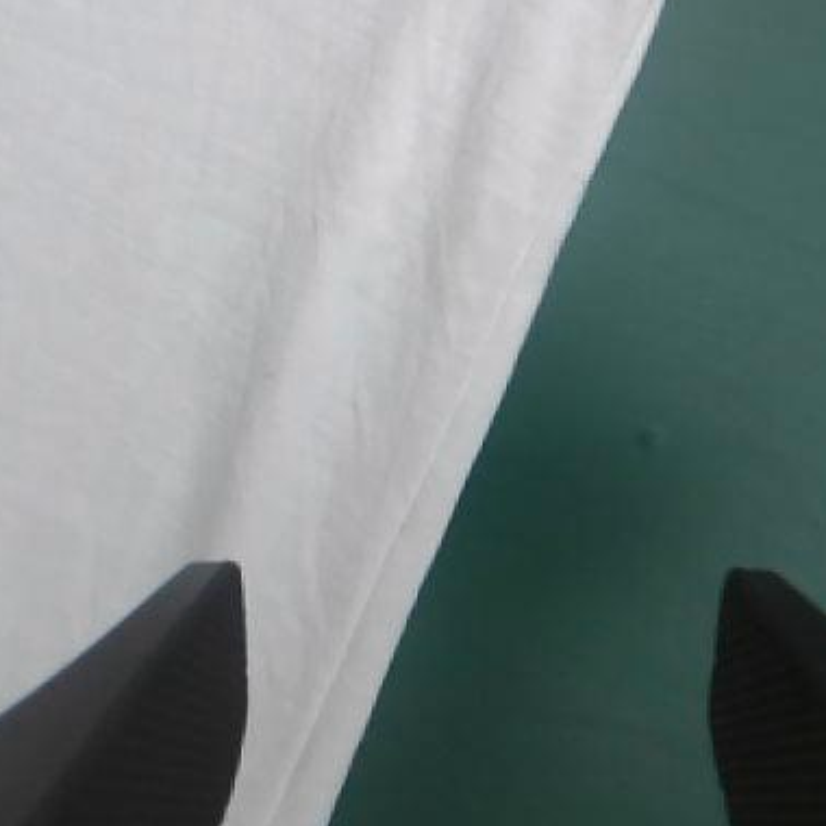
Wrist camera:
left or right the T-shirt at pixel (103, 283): left
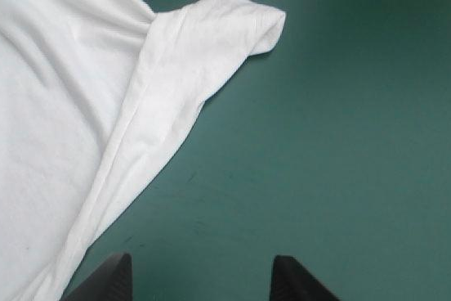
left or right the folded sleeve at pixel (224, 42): right
